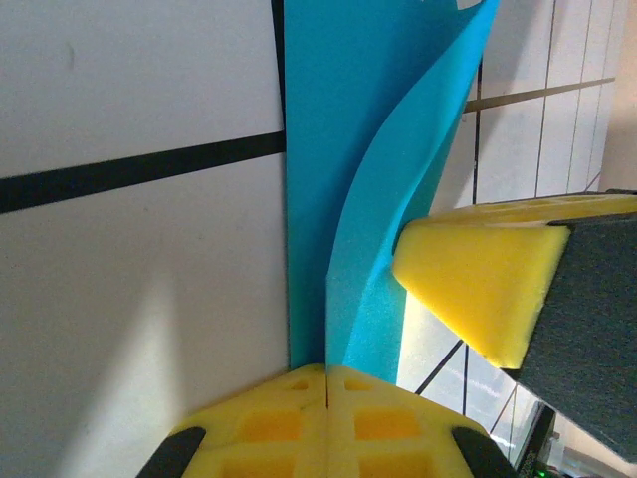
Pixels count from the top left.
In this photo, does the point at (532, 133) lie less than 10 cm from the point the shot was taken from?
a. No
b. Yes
a.
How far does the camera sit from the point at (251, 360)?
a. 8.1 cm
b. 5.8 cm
a.
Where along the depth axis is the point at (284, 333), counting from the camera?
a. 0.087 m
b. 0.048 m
a.
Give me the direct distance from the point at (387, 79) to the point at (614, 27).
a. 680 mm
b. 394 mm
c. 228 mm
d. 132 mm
b.
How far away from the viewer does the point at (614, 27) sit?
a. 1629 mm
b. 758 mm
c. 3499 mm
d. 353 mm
d.
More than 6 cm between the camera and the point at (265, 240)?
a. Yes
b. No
a.
